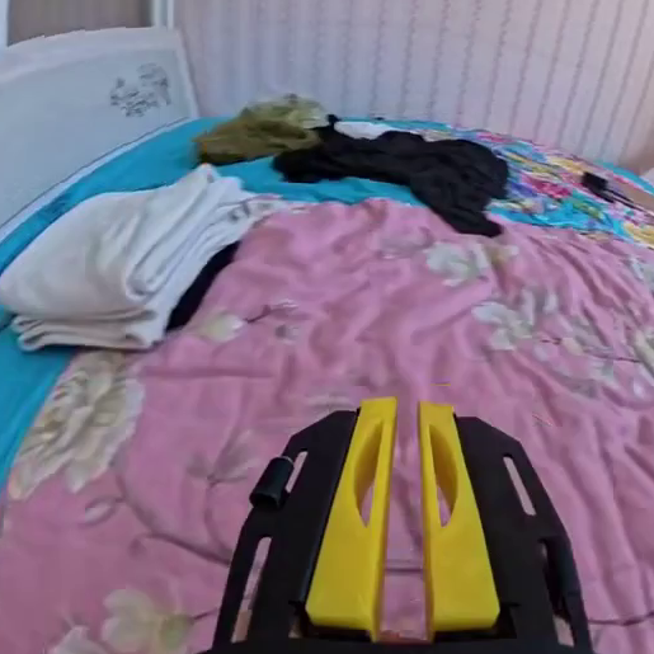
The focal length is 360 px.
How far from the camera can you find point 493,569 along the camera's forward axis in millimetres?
54

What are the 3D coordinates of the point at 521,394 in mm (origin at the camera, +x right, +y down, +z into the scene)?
(198, 65, 323)

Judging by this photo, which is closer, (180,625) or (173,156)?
(180,625)

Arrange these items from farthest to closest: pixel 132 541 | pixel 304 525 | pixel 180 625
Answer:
pixel 132 541, pixel 180 625, pixel 304 525

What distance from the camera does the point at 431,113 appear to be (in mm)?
1588

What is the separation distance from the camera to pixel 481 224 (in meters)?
0.599

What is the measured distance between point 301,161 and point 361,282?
531 millimetres

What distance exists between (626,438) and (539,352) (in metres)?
0.146

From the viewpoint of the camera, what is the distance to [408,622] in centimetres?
17.0

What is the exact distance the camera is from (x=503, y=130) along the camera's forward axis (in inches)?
61.36

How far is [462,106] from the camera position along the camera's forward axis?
152.9 centimetres

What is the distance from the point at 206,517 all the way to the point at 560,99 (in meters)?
2.117

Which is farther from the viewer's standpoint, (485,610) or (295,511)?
(295,511)

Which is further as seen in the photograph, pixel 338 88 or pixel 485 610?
pixel 338 88

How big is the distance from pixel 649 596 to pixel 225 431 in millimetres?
386

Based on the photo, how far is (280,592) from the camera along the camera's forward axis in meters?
0.058

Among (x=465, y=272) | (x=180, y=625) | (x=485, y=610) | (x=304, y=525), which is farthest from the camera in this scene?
(x=465, y=272)

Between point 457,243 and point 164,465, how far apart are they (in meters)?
0.503

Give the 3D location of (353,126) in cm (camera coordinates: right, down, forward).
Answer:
(5.8, -68.8, 114.9)

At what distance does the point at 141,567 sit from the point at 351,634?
23.3cm

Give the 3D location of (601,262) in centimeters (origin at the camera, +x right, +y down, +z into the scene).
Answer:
(48.6, -14.3, 52.4)

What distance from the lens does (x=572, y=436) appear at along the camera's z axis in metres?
0.277

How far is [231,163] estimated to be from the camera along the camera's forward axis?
3.279ft
